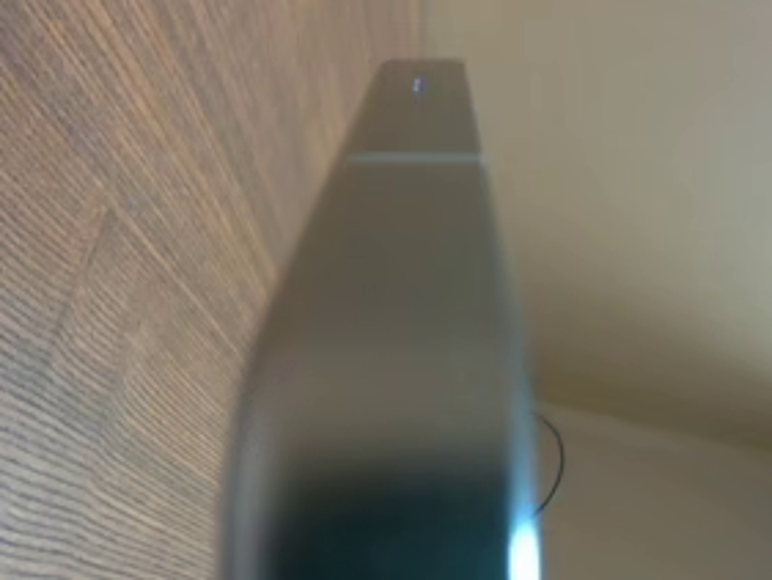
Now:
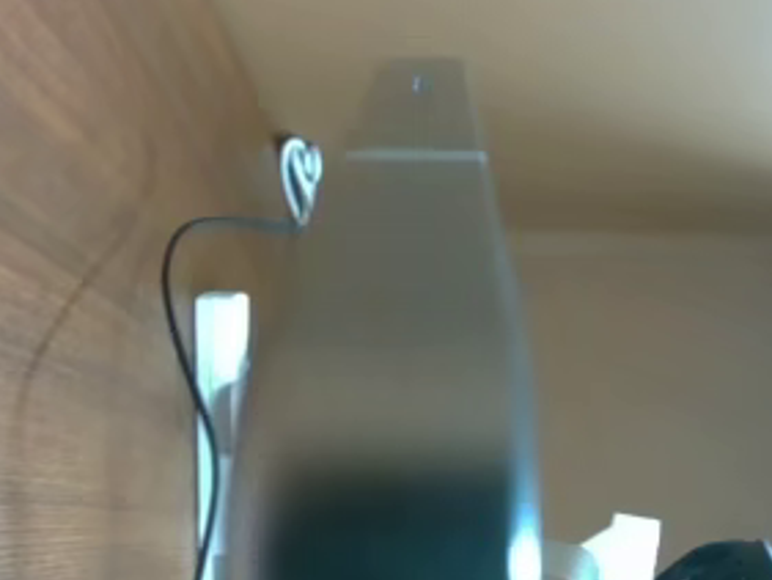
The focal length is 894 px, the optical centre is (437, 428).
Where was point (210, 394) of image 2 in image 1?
hidden
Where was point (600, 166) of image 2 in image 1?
[698, 380]
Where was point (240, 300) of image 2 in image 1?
hidden
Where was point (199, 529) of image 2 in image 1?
out of view
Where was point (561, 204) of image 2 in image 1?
[655, 405]
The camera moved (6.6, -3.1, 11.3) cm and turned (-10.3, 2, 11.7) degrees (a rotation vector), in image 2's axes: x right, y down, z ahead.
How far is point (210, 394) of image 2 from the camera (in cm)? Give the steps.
Match in image 1: hidden, so can't triangulate
Estimated depth ≈ 57.1 cm
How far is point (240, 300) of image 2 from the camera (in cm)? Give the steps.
Match in image 1: hidden, so can't triangulate
Estimated depth ≈ 57.4 cm
